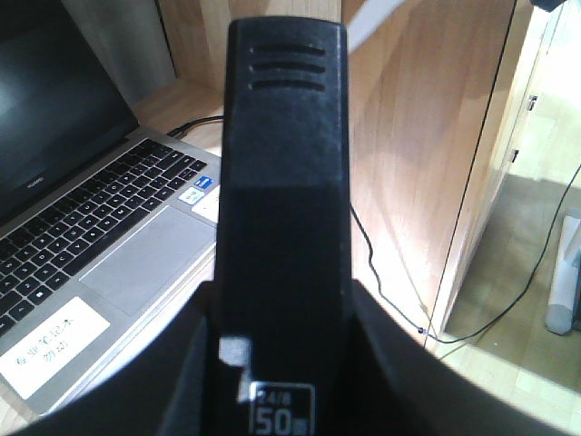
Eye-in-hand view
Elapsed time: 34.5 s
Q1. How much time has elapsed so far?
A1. 34.5 seconds have elapsed.

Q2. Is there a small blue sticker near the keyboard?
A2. Yes, there is a small blue sticker just beside the keys.

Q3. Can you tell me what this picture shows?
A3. A black gripper part reaches over a desk where an open silver laptop with a black keyboard sits beside a wooden panel, with a dark cable running along it.

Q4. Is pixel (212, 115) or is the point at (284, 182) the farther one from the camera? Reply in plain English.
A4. pixel (212, 115)

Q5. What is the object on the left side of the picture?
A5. It is an open laptop.

